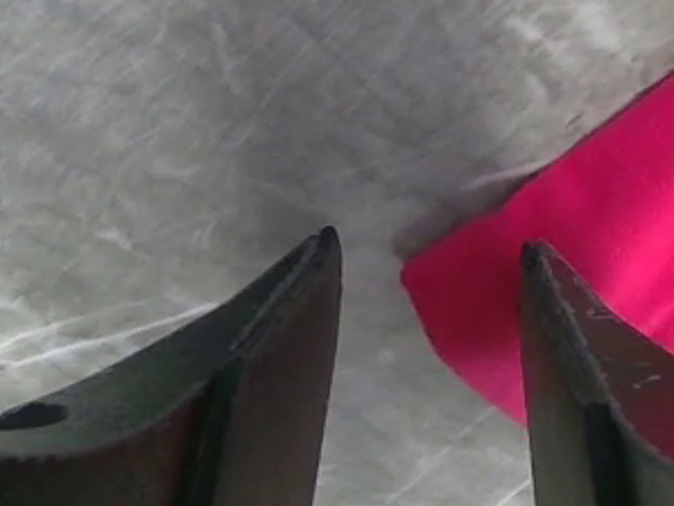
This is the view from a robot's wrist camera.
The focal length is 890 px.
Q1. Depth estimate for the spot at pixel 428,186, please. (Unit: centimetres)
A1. About 15.3 centimetres.

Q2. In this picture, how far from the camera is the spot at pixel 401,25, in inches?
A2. About 5.4 inches.

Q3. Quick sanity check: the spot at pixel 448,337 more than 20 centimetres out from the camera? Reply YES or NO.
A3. NO.

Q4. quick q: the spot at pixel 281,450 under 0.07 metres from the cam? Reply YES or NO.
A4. NO.

